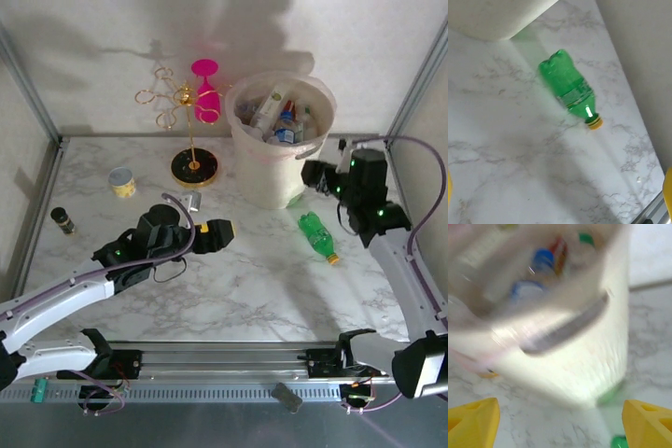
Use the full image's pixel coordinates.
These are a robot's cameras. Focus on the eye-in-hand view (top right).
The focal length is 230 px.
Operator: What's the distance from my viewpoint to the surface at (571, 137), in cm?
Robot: I'd say 44.2 centimetres.
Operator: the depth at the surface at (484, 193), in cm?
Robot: It's roughly 30.2 centimetres from the lens.
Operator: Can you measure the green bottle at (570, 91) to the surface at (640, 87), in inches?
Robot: ~14.7 inches
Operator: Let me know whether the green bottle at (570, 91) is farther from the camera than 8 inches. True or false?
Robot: true
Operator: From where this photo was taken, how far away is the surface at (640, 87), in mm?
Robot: It's 707 millimetres away.
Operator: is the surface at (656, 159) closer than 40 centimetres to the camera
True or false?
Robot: false
